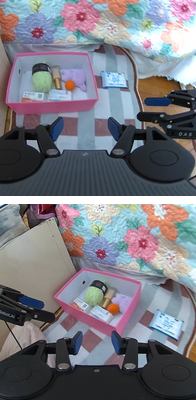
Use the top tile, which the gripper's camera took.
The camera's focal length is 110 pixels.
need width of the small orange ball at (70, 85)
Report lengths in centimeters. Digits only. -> 4.2
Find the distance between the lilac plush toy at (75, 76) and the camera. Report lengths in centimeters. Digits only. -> 44.8
